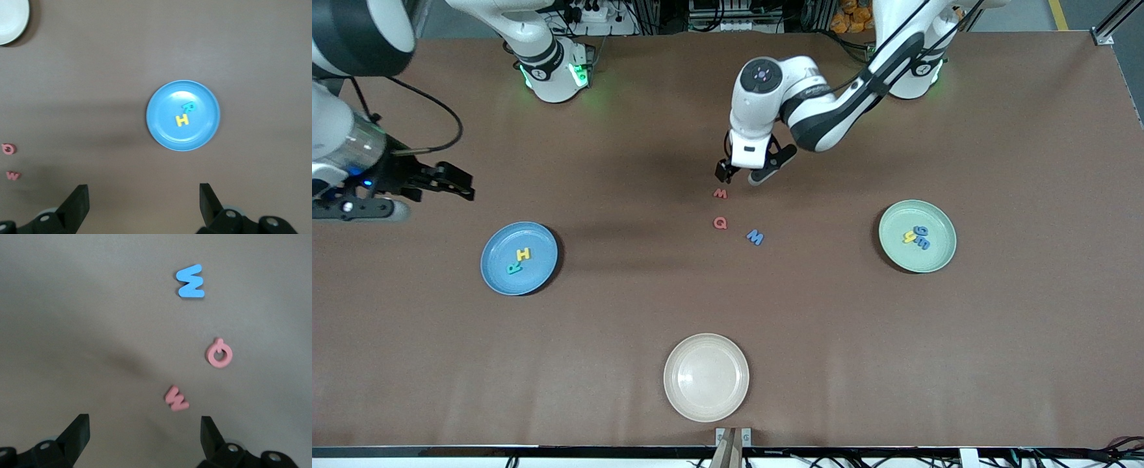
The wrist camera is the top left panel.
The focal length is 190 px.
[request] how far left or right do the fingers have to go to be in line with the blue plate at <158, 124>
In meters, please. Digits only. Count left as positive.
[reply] -0.019
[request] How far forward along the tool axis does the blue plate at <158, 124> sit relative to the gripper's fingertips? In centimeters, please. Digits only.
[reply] 37.1
